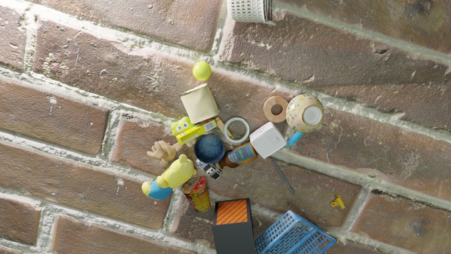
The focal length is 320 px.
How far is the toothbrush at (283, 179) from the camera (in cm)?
125.0
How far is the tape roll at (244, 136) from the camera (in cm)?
118.6
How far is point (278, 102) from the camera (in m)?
1.152
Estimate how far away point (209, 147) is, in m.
1.170
